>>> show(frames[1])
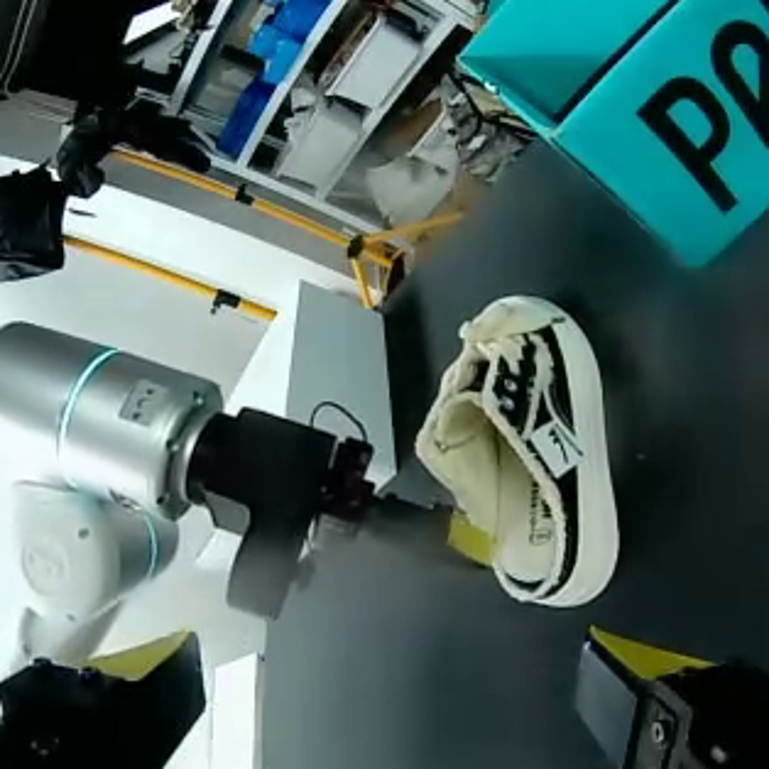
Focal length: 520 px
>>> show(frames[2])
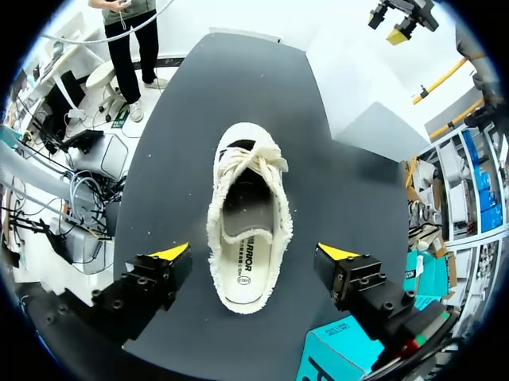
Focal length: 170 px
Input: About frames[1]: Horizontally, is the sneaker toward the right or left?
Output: right
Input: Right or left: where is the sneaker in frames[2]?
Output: left
